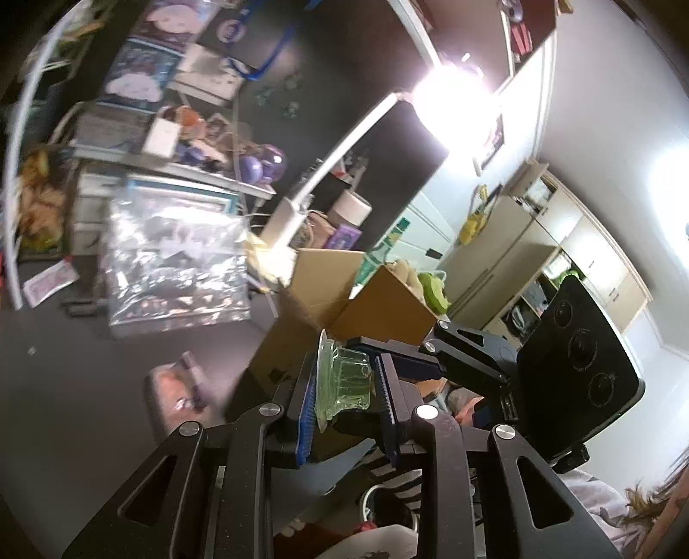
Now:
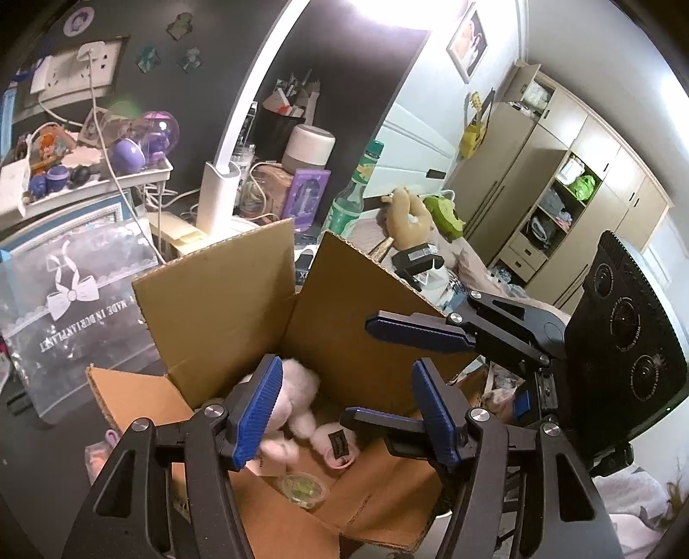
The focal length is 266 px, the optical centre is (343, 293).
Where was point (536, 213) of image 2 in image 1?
[518, 303]
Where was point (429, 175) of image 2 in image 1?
[428, 254]
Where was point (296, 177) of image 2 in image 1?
[338, 229]
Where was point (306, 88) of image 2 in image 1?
[359, 162]
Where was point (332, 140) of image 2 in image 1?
[369, 208]
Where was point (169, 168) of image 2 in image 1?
[271, 191]
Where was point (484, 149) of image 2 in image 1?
[481, 238]
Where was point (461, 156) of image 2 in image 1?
[459, 242]
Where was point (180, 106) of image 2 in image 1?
[270, 144]
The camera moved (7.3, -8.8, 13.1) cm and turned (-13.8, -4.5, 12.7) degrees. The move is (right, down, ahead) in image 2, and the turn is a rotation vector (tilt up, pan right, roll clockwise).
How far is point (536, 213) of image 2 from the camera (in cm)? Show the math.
In image 1: (518, 303)
Lens distortion: too large to triangulate
Estimated depth: about 200.8 cm
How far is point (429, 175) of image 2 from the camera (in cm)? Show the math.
In image 1: (428, 254)
Lens distortion: too large to triangulate
Estimated depth: about 133.9 cm
